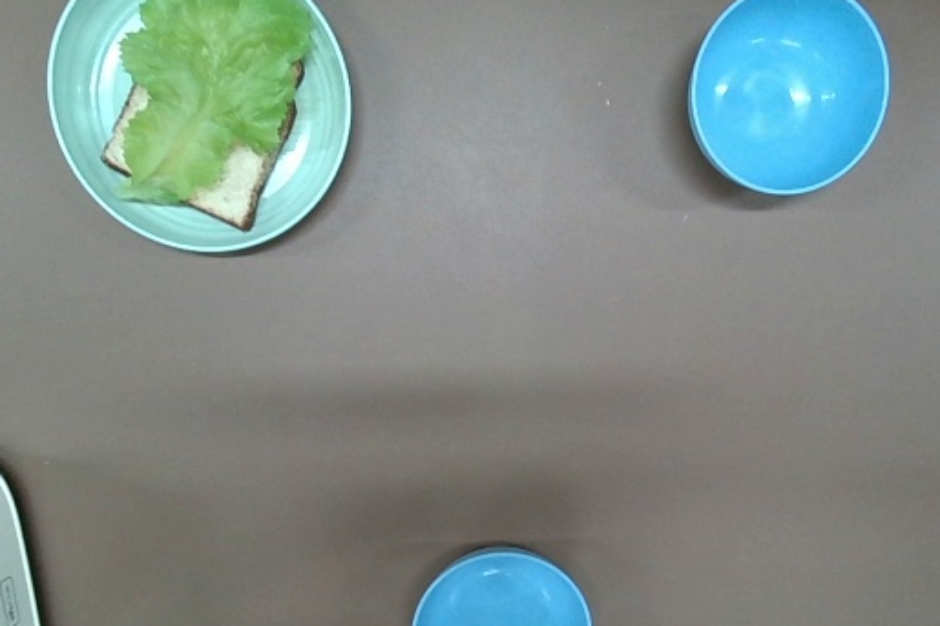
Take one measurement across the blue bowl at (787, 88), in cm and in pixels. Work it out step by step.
True span ≈ 13.0 cm
Opposite edges: (690, 87), (887, 87)
Span in the image = 887 - 690 = 197 px
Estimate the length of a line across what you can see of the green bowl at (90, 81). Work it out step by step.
True span ≈ 20.1 cm
Opposite edges: (50, 103), (351, 103)
Span in the image = 351 - 50 = 301 px
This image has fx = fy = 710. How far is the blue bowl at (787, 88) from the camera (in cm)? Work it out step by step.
Depth = focal length * true span / span in the image = 710 * 13.0 / 197 = 46.9 cm
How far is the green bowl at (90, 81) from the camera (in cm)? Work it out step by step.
Depth = focal length * true span / span in the image = 710 * 20.1 / 301 = 47.4 cm
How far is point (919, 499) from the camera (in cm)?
58.0
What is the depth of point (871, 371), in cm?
55.8
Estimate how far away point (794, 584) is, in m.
0.589
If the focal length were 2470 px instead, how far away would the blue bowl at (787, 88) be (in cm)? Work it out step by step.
Depth = focal length * true span / span in the image = 2470 * 13.0 / 197 = 163.0 cm
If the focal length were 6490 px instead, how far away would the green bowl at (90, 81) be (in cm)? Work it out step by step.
Depth = focal length * true span / span in the image = 6490 * 20.1 / 301 = 433.4 cm
